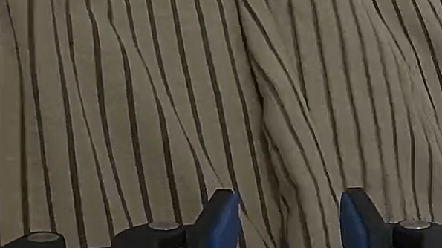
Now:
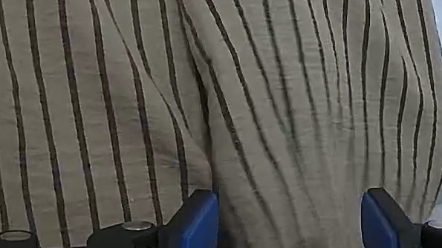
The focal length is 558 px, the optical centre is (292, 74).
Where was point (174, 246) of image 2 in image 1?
on the gripper
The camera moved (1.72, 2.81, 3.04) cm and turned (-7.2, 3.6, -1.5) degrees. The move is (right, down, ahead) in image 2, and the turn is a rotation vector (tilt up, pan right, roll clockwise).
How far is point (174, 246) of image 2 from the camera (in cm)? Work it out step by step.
Match in image 1: it moves with the camera, so can't triangulate
Depth by eye ≈ 10.1 cm
